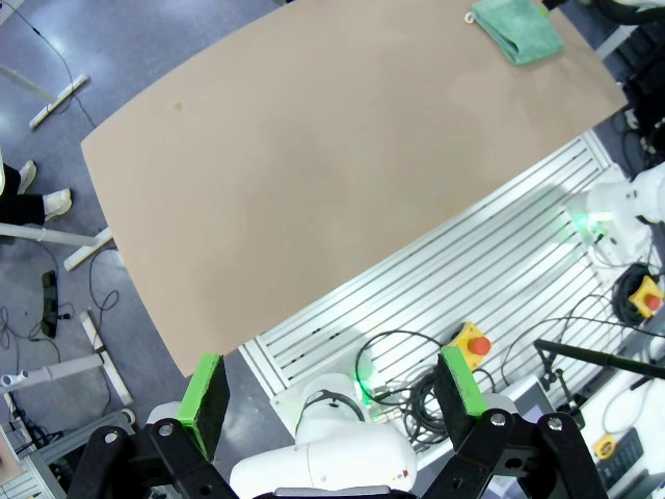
Which of the two, the surface at [56, 263] or the towel at [516, 28], is further from the camera?
Answer:
the surface at [56, 263]
Which of the two, the surface at [85, 348] or the surface at [195, 68], is further from the camera?
Answer:
the surface at [85, 348]
What is the distance between the camera and the surface at [128, 156], in mm?
Answer:
roughly 720 millimetres
Distance of the surface at [573, 414] from the lens, in mm?
Answer:
roughly 707 millimetres
